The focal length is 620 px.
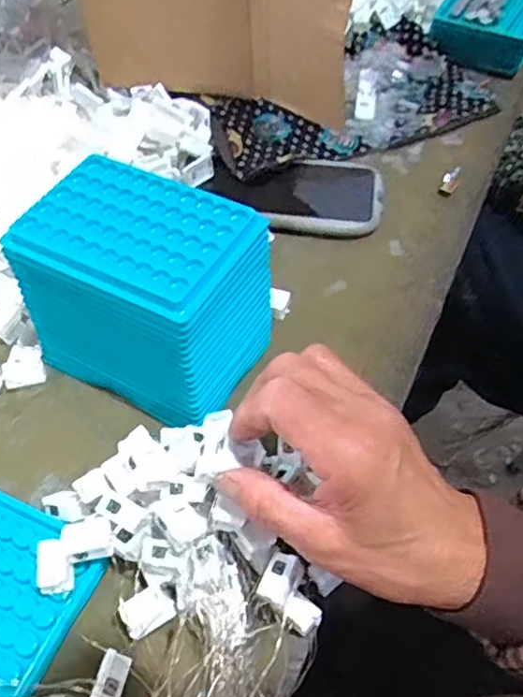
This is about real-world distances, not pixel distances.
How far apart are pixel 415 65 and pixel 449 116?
9.2cm

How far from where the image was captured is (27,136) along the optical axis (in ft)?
1.716

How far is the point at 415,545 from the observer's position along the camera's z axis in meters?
0.264

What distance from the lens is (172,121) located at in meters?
0.549

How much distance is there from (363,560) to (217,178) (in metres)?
0.367

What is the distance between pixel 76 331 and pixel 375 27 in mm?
480

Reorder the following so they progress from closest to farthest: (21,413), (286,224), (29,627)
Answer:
(29,627) < (21,413) < (286,224)

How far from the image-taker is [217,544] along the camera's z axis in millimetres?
317

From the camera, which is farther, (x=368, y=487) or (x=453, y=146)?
(x=453, y=146)

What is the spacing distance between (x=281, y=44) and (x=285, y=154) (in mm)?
79

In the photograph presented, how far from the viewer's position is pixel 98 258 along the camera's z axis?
1.125ft

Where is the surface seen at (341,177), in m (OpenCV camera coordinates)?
(0.063, -0.137, 0.543)

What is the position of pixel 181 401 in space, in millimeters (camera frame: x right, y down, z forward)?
(-50, 34, 372)

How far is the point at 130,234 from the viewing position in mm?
358

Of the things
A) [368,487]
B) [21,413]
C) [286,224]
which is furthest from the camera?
[286,224]

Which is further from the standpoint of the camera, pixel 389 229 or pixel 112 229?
pixel 389 229

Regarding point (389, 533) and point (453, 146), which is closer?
point (389, 533)

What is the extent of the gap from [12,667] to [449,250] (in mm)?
406

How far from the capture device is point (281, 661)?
303 mm

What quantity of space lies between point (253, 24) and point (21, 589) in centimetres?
45.2

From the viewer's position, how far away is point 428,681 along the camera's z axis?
0.479m

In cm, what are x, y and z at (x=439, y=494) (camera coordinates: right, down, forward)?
(7.8, 6.7, 27.8)

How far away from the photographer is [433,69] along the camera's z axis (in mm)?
662
